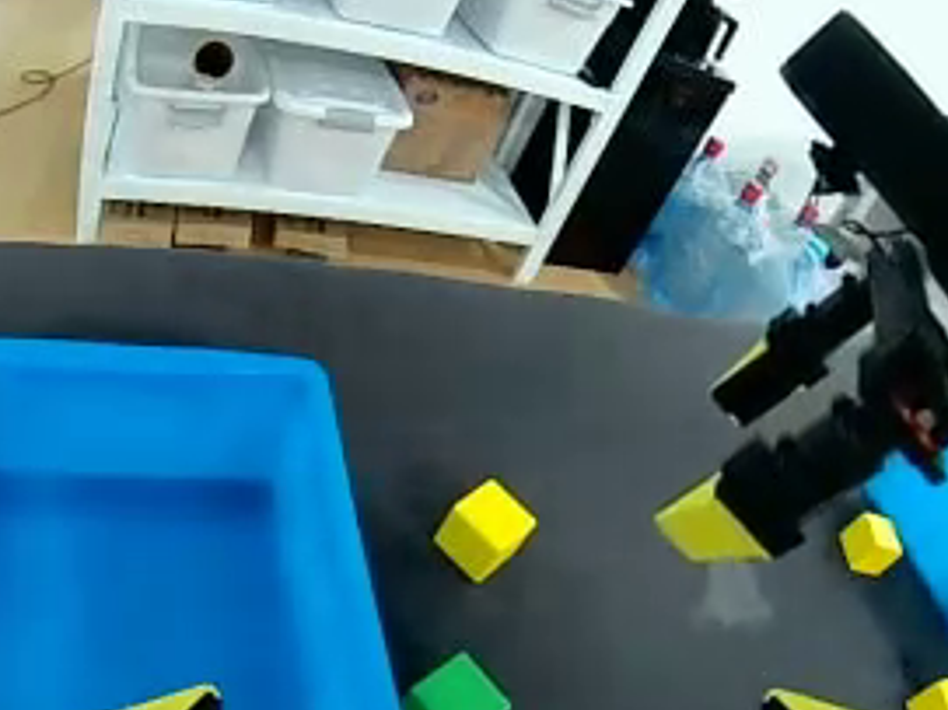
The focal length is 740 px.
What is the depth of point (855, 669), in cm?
40.2
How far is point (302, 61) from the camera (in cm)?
145.8
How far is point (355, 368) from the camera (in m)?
0.41
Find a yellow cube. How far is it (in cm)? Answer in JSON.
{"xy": [491, 522], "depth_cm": 33.0}
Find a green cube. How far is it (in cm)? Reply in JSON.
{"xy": [449, 704], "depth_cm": 26.8}
